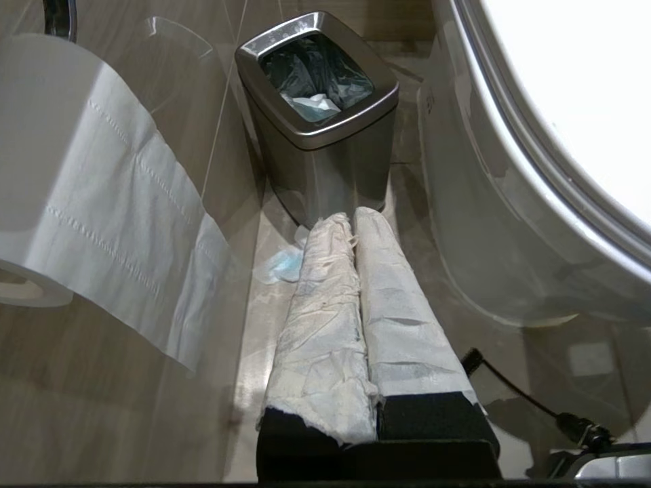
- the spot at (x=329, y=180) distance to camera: 67.1 cm
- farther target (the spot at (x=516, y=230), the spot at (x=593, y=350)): the spot at (x=593, y=350)
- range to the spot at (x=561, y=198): 35.4 cm
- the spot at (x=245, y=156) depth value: 74.0 cm
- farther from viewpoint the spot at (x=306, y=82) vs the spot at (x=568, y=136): the spot at (x=306, y=82)
